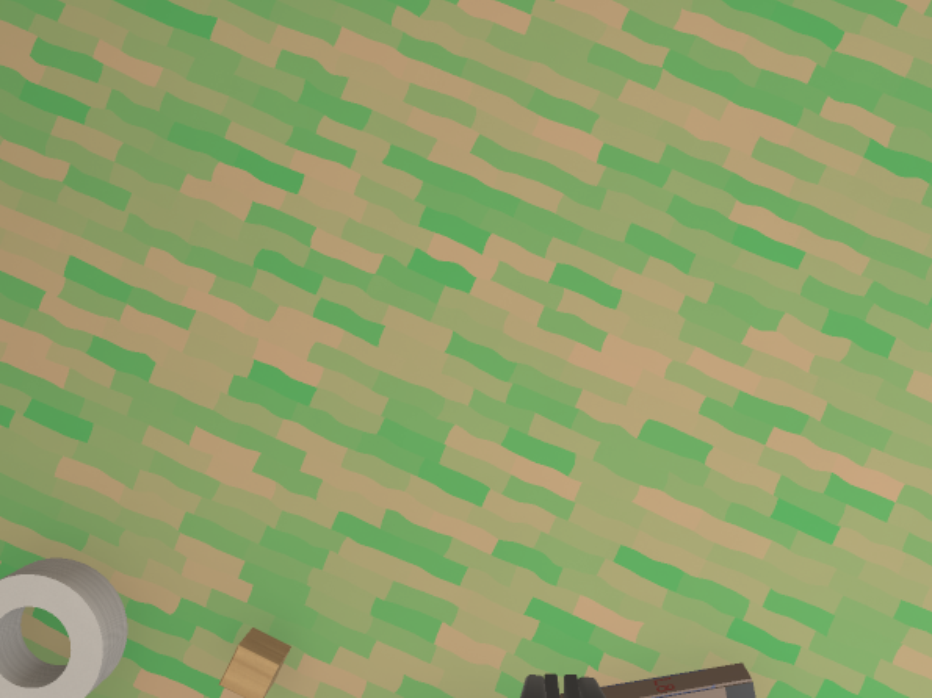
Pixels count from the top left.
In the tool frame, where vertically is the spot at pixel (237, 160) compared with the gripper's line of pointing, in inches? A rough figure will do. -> 4 inches up
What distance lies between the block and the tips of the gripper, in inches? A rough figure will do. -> 9 inches
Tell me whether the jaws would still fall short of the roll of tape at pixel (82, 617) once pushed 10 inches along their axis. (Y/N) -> N
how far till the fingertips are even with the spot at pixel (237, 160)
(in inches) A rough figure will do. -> 8 inches
